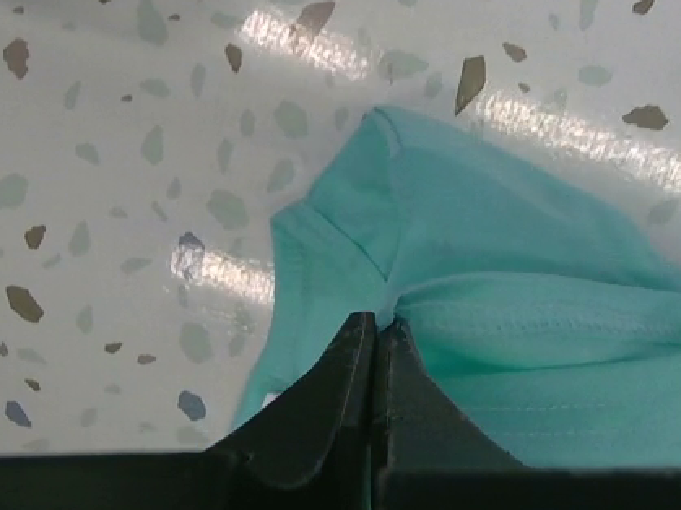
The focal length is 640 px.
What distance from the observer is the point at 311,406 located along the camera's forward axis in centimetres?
9.3

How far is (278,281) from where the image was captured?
295 mm

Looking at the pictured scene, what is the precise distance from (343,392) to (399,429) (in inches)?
0.66

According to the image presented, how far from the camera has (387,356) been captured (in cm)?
11.6

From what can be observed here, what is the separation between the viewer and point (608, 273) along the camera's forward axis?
0.26 m

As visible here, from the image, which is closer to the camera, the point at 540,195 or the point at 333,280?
the point at 540,195

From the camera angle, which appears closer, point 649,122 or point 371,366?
point 371,366

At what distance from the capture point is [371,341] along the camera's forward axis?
12.5cm

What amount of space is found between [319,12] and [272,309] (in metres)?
0.14

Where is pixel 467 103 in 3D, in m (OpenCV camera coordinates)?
(0.055, -0.066, 0.271)

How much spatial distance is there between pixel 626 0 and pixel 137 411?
293 millimetres

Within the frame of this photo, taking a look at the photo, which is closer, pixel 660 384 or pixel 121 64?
pixel 660 384

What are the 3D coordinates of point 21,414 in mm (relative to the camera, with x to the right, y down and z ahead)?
(-154, 77, 329)

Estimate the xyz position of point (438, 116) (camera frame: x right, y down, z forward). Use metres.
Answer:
(0.043, -0.061, 0.273)

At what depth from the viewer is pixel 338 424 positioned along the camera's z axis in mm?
86

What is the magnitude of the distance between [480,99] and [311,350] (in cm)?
13.5

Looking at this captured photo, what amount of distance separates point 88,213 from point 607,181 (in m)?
0.24

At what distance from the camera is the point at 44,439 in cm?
33.0

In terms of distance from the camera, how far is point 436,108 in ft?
0.90

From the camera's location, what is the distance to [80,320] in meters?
0.32

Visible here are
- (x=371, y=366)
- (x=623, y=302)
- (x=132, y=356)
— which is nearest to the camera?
(x=371, y=366)

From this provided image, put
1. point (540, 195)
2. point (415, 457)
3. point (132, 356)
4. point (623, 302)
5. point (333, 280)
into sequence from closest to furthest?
point (415, 457)
point (623, 302)
point (540, 195)
point (333, 280)
point (132, 356)

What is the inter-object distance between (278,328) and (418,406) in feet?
0.70
